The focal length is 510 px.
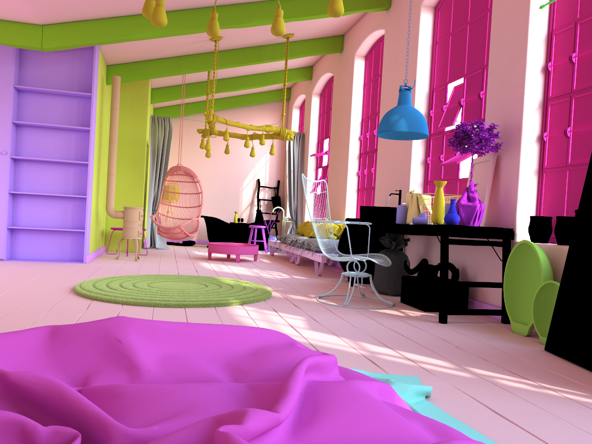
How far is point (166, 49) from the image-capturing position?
801cm

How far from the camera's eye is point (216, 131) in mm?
8736

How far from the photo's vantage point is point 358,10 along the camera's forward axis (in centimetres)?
711

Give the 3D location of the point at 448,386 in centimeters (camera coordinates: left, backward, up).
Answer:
(-76, -256, -79)

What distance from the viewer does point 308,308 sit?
4.57 meters

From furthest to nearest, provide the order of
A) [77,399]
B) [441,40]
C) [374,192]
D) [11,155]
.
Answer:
[374,192] > [11,155] > [441,40] > [77,399]

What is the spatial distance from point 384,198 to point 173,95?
5.49 meters

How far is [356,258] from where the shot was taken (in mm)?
4833

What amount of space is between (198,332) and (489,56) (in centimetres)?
448

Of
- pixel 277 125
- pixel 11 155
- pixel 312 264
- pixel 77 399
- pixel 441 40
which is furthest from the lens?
pixel 277 125

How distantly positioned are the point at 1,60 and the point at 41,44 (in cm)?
102

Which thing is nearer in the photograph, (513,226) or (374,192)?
(513,226)

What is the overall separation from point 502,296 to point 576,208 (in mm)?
929

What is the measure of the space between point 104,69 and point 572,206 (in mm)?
6927

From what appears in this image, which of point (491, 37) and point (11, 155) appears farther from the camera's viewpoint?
point (11, 155)

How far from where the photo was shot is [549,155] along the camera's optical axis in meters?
4.36

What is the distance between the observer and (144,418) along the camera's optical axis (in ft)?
3.19

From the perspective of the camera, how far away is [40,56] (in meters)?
7.09

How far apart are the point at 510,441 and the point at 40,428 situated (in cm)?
171

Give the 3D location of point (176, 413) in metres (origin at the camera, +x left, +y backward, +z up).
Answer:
(0.23, -0.98, -0.36)

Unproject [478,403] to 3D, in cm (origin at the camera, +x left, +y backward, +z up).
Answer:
(-84, -234, -80)

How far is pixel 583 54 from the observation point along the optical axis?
13.3ft

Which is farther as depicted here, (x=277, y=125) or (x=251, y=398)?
(x=277, y=125)
